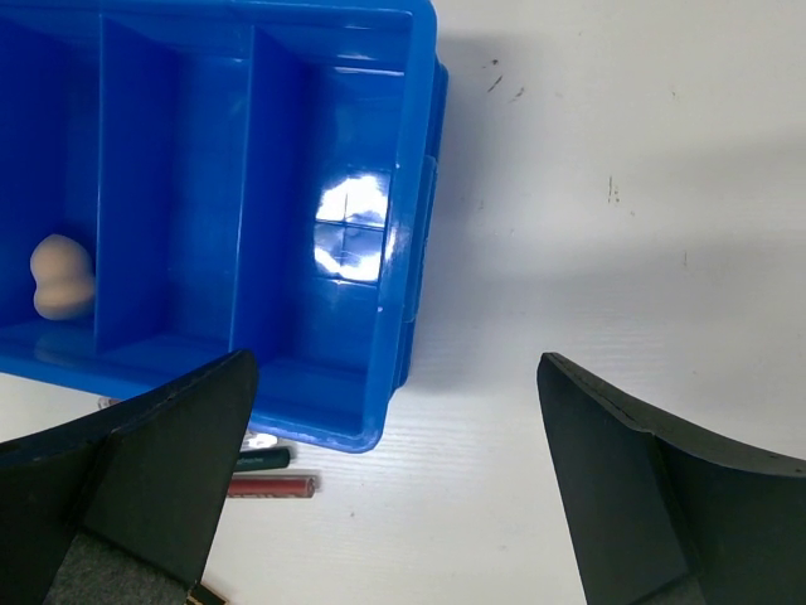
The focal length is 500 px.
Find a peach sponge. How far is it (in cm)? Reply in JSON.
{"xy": [61, 275], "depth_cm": 30.1}
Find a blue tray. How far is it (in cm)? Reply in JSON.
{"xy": [417, 188], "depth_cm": 20.5}
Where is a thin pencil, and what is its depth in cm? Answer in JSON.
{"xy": [271, 483], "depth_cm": 32.9}
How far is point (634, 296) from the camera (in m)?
0.272
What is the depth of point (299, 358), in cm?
30.5
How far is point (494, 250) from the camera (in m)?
0.282
